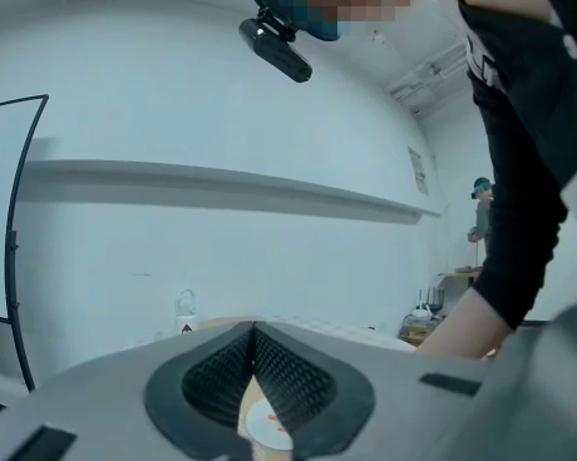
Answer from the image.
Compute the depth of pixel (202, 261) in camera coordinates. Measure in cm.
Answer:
Depth: 83.9 centimeters.
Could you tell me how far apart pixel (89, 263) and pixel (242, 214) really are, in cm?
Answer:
approx 79.4 centimeters
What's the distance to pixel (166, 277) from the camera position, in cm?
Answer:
About 74.1 centimeters from the camera.
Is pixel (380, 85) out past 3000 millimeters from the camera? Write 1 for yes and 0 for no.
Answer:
0
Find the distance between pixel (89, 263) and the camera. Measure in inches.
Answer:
Maybe 21.7 inches.
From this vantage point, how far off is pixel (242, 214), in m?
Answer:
Roughly 0.973 meters.
